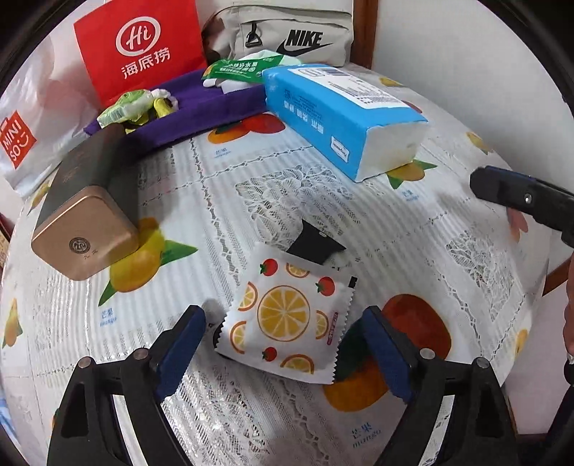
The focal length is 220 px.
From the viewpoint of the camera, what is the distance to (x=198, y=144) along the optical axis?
0.653 ft

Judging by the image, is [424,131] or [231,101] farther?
[231,101]

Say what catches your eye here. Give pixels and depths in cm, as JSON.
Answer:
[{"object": "fruit-print packet", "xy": [287, 319], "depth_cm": 10.7}]

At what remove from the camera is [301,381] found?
9.8 cm

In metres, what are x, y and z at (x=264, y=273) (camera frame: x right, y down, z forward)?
(-0.010, 0.013, 0.119)

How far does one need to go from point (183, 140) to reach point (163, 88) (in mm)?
204

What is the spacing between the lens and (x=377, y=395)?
90mm

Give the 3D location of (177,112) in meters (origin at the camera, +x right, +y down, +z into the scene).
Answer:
(-0.109, -0.140, 0.175)

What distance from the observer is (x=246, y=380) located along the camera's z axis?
9.9 centimetres

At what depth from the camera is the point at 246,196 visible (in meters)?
0.16

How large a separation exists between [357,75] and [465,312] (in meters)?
0.49

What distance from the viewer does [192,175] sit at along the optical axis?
6.91 inches

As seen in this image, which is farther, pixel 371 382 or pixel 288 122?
pixel 288 122

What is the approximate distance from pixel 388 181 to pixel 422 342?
0.13 meters

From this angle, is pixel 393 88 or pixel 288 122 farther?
pixel 393 88

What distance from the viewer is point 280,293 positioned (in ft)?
0.37

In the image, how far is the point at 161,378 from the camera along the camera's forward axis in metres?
0.06

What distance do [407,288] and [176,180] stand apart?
201 mm
